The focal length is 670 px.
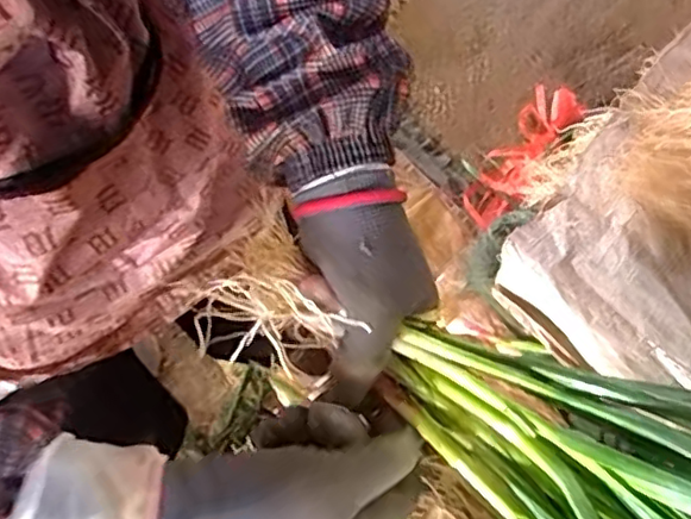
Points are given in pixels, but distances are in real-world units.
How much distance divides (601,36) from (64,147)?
1346 millimetres

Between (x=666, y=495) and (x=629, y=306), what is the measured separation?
193mm

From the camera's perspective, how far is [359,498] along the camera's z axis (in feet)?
1.10

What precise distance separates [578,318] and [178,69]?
13.87 inches

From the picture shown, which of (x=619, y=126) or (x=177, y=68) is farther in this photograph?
(x=619, y=126)

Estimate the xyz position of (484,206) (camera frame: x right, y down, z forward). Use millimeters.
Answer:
(269, -101, 1250)

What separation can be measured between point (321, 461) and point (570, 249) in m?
0.30

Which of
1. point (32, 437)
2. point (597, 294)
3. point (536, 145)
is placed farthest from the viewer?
point (536, 145)

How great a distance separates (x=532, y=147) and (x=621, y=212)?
77.9 cm

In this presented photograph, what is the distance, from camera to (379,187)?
35.8cm

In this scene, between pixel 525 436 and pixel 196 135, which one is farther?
pixel 196 135

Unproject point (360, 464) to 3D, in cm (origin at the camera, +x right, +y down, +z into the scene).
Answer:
(1.1, 9.8, 34.2)

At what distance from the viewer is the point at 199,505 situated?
0.31m

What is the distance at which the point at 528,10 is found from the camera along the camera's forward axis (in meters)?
1.53

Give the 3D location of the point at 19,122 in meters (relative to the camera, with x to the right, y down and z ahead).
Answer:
(-0.177, -0.080, 0.425)

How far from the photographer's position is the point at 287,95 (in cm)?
36.5

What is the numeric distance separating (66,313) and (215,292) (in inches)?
10.61

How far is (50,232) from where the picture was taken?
18.27 inches

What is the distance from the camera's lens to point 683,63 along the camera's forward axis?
58.5cm

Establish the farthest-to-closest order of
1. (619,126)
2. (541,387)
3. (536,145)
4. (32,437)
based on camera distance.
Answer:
(536,145)
(619,126)
(541,387)
(32,437)

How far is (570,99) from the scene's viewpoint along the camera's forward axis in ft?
4.36

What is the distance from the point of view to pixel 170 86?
526mm
